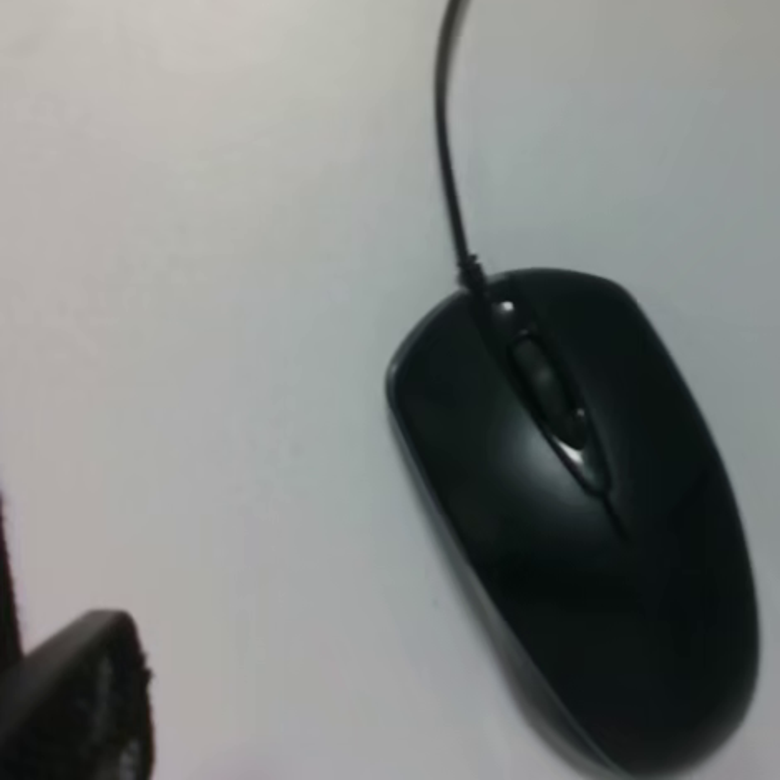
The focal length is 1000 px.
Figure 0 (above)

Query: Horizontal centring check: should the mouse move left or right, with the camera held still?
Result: left
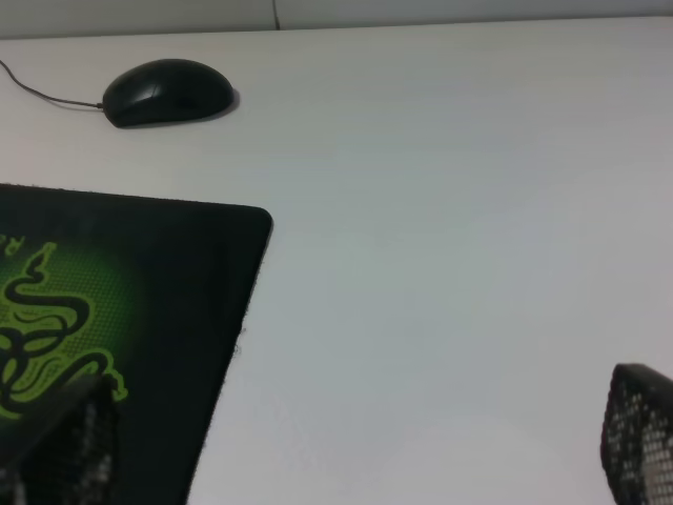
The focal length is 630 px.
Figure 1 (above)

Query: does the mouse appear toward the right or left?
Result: left
